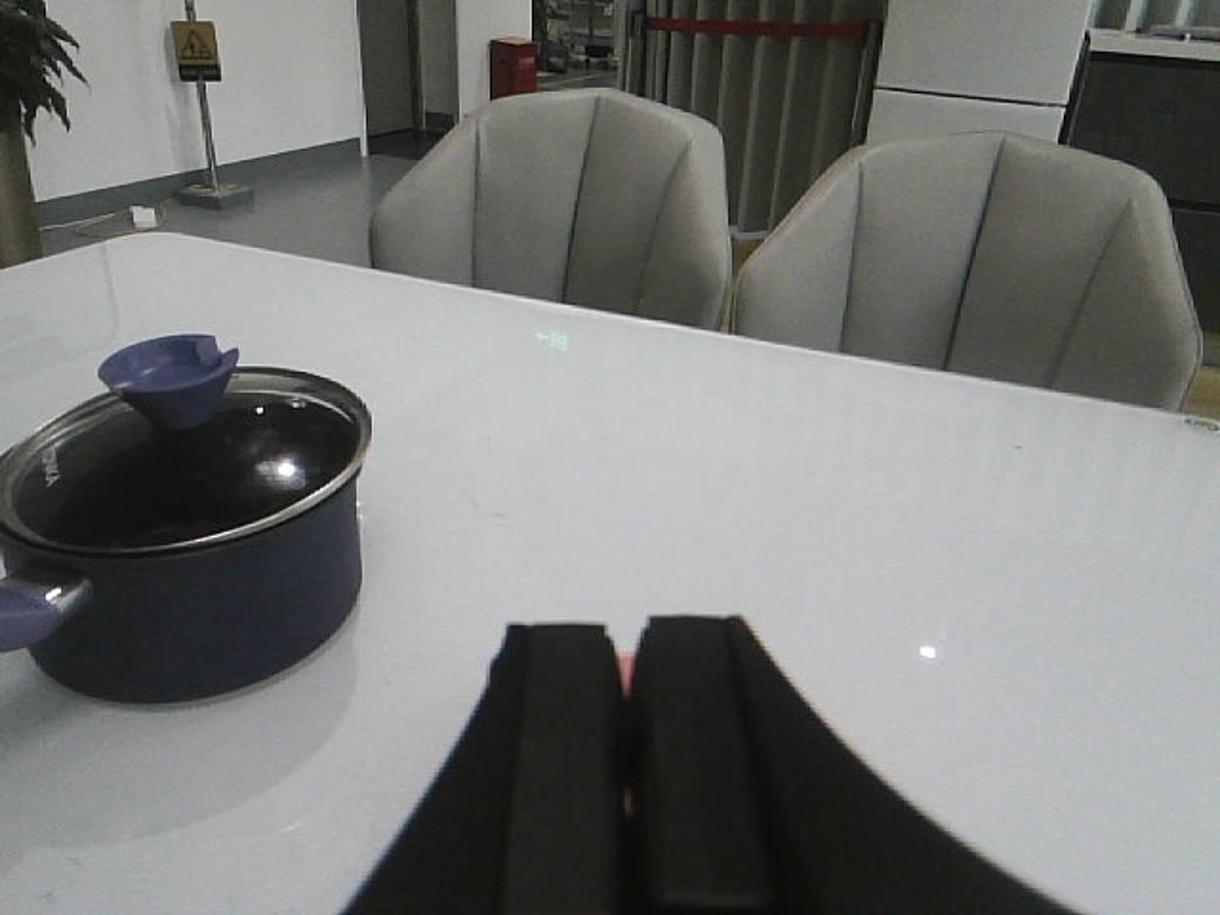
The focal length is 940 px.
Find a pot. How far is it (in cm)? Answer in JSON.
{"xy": [180, 534], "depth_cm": 40.9}
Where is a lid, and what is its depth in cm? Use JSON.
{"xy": [103, 481], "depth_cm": 45.2}
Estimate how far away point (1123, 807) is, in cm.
41.0
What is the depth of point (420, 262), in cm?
123.4
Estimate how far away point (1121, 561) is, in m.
0.586
